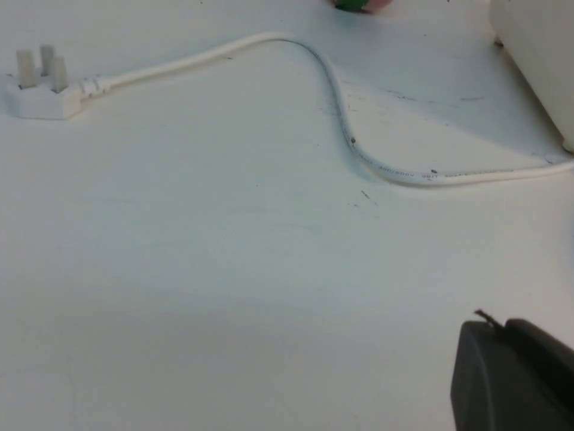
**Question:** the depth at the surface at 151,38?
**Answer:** 13.9 inches

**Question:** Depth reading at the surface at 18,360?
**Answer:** 7.3 inches

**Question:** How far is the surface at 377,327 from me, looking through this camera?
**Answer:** 9.5 inches

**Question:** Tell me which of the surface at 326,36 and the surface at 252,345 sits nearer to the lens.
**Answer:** The surface at 252,345

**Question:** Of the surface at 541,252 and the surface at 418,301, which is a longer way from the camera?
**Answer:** The surface at 541,252

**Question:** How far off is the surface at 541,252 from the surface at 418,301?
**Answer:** 4.0 inches

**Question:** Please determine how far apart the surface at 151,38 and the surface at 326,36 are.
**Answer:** 5.7 inches

